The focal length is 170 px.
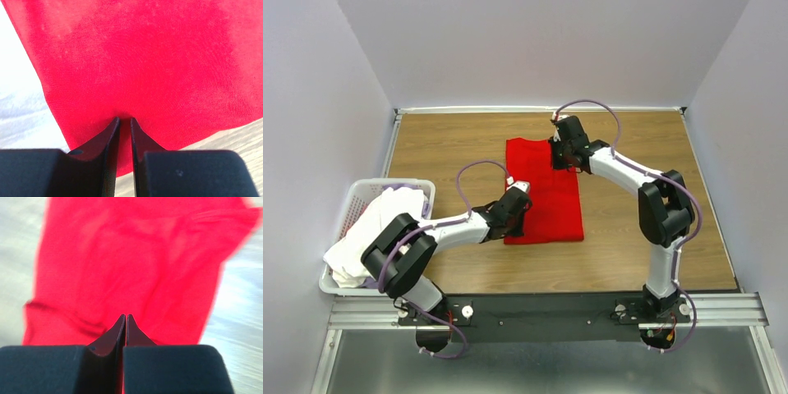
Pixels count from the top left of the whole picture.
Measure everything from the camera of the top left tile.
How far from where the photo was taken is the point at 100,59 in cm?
13.7

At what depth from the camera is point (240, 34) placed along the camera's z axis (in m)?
0.15

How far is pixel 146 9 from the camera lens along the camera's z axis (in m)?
0.13

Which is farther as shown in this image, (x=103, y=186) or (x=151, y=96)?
(x=151, y=96)

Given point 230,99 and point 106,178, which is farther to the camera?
point 230,99

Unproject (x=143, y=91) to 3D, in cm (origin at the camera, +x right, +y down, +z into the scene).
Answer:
(1.0, -0.6, 14.8)

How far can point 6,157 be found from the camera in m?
0.03

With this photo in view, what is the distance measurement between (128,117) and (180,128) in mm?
53

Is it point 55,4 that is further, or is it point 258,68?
point 258,68

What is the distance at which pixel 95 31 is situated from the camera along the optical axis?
13.0cm

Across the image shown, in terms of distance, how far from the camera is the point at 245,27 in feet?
0.48

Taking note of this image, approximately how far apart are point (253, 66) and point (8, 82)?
21.6cm

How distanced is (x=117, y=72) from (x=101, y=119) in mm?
44

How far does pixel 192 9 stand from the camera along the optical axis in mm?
135

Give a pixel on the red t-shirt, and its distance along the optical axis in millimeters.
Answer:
[143,52], 141 millimeters

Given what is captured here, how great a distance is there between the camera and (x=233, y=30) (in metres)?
0.15

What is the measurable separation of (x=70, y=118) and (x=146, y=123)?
6.8 cm

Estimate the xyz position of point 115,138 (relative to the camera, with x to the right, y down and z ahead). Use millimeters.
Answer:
(-11, 28, 115)
